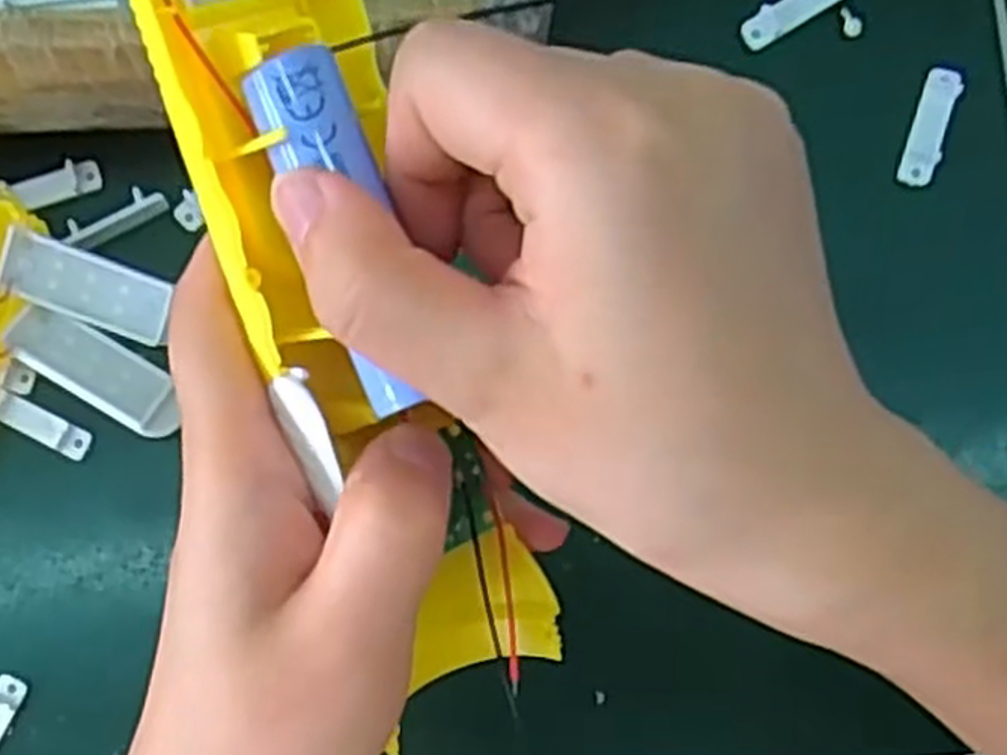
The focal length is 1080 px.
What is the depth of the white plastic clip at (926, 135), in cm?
33.4
